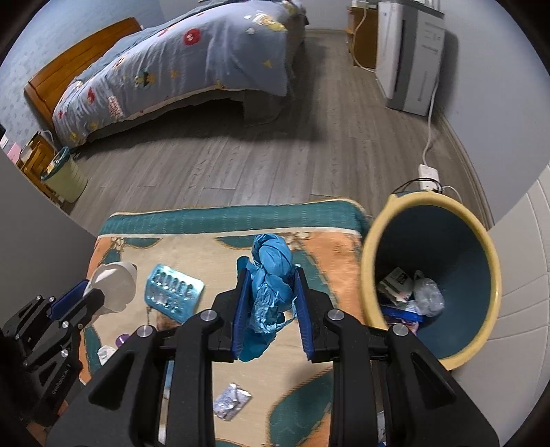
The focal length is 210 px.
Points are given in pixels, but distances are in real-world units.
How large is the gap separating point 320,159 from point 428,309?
551mm

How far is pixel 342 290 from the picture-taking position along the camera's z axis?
0.239 m

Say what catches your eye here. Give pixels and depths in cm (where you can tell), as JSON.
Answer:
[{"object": "mat", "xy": [213, 240], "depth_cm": 30.0}, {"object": "foil wrapper", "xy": [231, 400], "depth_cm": 18.6}, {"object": "yellow bin", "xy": [488, 261]}, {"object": "blue blister pack", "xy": [173, 292], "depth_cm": 26.9}, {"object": "power strip", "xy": [428, 175]}, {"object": "crumpled blue glove", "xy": [270, 271], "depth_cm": 10.7}]

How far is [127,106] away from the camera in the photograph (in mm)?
777

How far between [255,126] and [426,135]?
764 mm

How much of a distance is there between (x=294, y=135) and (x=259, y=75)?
0.879 ft

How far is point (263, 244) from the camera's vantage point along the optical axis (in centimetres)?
11.7

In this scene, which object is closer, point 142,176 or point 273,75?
point 273,75

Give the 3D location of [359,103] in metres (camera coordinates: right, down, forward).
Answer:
(0.422, -0.587, 0.838)

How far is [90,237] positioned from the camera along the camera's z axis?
0.428 metres

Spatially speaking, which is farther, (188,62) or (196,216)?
(188,62)

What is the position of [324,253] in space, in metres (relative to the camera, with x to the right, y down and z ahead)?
(0.067, 0.037, 0.263)

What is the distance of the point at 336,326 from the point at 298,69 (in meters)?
1.506

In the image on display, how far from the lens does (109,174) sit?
869 millimetres

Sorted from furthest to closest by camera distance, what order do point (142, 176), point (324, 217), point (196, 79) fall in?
1. point (142, 176)
2. point (196, 79)
3. point (324, 217)

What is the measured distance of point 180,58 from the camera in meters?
0.575

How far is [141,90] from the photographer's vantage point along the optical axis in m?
0.702

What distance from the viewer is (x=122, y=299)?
0.152 m
